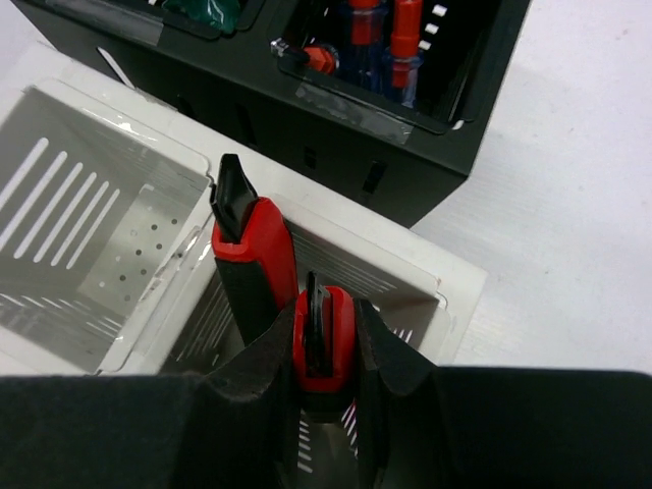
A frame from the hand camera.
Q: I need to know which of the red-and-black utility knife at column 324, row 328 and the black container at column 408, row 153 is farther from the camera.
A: Probably the black container.
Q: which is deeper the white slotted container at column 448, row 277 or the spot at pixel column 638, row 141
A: It would be the spot at pixel column 638, row 141.
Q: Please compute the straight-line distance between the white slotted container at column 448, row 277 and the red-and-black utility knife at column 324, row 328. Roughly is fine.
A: It comes to 5 centimeters.
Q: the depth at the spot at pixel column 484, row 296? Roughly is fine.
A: 27 centimeters or so.
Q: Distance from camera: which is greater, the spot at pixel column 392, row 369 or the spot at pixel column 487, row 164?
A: Looks like the spot at pixel column 487, row 164.
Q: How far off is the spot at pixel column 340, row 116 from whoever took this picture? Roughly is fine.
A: It's roughly 15 centimeters from the lens.
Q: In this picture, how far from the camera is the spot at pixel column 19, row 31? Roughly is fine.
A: Its depth is about 28 centimeters.
